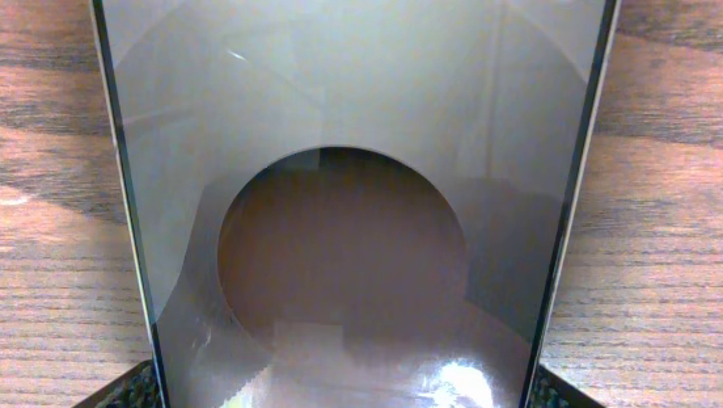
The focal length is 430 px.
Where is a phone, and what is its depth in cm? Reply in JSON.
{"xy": [352, 135], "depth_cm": 7.3}
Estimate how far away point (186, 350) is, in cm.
8.8
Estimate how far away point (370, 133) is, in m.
0.073
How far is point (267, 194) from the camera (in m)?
0.078
